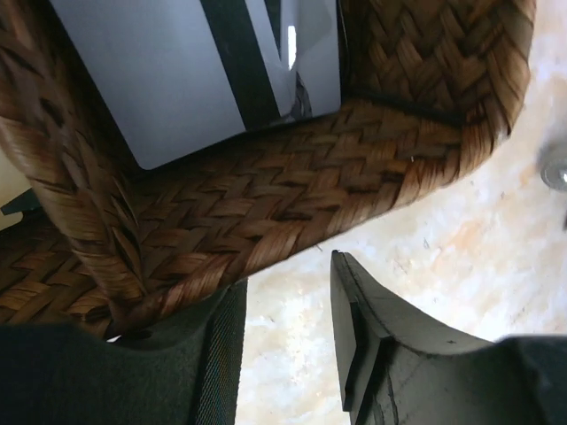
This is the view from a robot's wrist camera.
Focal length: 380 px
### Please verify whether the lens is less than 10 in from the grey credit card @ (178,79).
Yes.

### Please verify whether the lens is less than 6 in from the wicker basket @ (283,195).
Yes.

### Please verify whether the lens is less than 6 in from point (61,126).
Yes.

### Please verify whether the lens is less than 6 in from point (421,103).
Yes.

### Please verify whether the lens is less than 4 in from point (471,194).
No.

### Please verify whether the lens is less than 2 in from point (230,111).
No.

